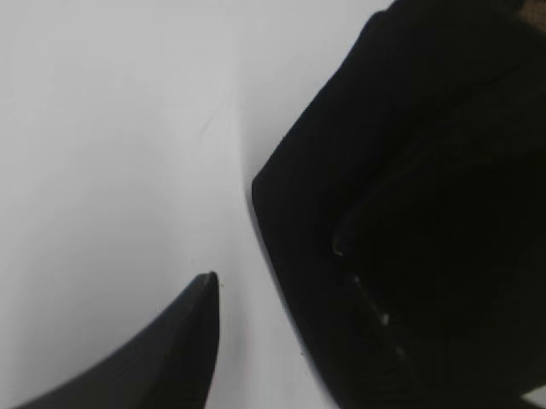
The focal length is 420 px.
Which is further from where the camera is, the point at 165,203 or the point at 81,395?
the point at 165,203

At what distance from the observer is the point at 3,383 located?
22.0 cm

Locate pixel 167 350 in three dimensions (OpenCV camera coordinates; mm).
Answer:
(-20, 29, 78)

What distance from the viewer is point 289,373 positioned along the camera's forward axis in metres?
0.250

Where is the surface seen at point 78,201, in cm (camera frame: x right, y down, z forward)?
(-12.7, 0.6, 27.1)

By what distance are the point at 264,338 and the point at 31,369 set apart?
0.127 m

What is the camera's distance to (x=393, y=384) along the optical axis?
0.079m

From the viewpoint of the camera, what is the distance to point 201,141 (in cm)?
31.5

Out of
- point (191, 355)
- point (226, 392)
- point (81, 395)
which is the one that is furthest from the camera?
point (226, 392)

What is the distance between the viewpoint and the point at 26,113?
29.0 cm

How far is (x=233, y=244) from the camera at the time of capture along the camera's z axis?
0.909 ft

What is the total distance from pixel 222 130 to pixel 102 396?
0.272m

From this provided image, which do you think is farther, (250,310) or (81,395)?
(250,310)

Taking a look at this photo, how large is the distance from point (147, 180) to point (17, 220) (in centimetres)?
8.0

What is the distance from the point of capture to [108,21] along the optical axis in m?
0.340

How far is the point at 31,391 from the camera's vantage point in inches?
8.72
